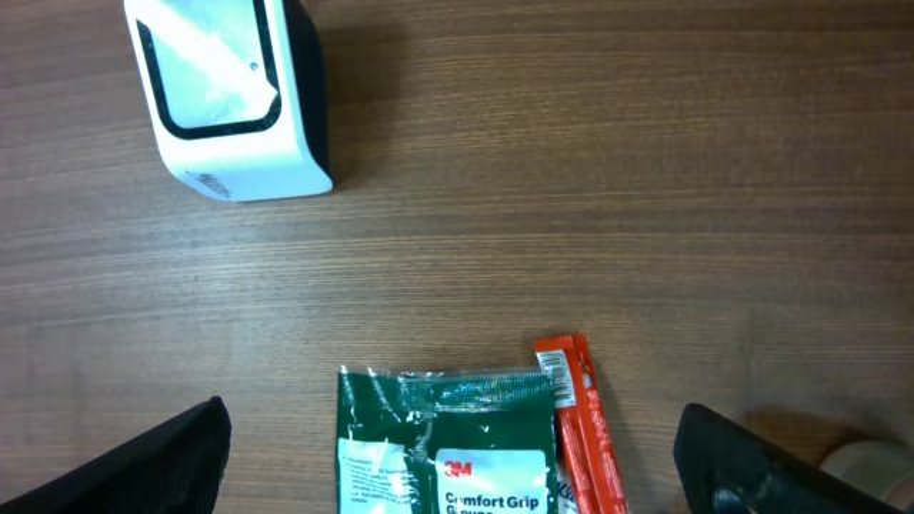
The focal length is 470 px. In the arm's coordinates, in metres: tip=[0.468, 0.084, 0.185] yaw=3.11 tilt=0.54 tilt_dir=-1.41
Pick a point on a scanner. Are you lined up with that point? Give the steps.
Scanner: pixel (229, 99)
Where the gripper would land: (488, 342)
Offset right in the picture ≈ -0.137 m
Offset up in the picture ≈ 0.133 m
Picture right, in the arm's axes = (cos(yaw), sin(yaw)) = (cos(3.11), sin(3.11)) = (-1.000, 0.032)
Picture up, in the arm's axes = (-sin(yaw), cos(yaw)) = (-0.032, -1.000)
Move = offset right · picture right + offset up · picture up = -0.137 · (-1.000, 0.032) + 0.133 · (-0.032, -1.000) = (0.133, -0.137) m
Goal = tip + move = (0.468, 0.084) + (0.133, -0.137) = (0.601, -0.053) m
Length of the move = √(0.133² + (-0.137)²) = 0.191 m
Lined up (within 0.02 m)? 0.191 ≥ 0.02, so no
